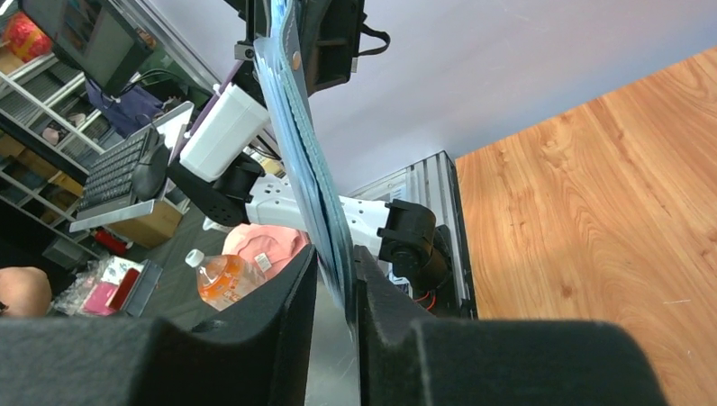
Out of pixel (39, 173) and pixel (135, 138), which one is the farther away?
Pixel (39, 173)
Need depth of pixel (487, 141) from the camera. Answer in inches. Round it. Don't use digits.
Thirty-one inches
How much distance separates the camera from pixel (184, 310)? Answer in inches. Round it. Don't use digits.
One hundred seven inches
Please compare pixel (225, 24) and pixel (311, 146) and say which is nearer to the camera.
Pixel (311, 146)
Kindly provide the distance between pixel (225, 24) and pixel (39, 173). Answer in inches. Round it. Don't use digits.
One hundred seventy-five inches
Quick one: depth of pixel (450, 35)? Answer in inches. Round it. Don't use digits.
Twenty-six inches
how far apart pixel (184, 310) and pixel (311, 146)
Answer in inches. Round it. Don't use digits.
One hundred sixteen inches
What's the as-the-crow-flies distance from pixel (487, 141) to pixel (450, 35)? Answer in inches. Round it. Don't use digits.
Nine inches
